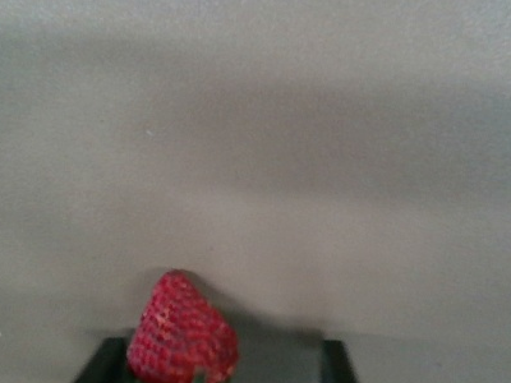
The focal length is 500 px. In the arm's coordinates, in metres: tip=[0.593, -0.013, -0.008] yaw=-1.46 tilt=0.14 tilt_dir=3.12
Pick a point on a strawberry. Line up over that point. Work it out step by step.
Strawberry: pixel (182, 354)
Spot straight below the gripper: (227, 363)
Gap right in the image: about -0.009 m
Gap up in the image: about 0.023 m
Image right, in the arm's axes = (cos(yaw), sin(yaw)) = (cos(-1.46), sin(-1.46)) = (0.111, -0.994)
Image up, in the arm's axes = (-sin(yaw), cos(yaw)) = (0.994, 0.111)
Move = gap right * image right + gap up * image up = -0.009 * (0.111, -0.994) + 0.023 * (0.994, 0.111) = (0.022, 0.011) m
Target = tip + move = (0.593, -0.013) + (0.022, 0.011) = (0.615, -0.002) m
Length of the move = sqrt(0.022^2 + 0.011^2) = 0.025 m
Lined up before moving (within 0.02 m)? 0.025 >= 0.02, so no
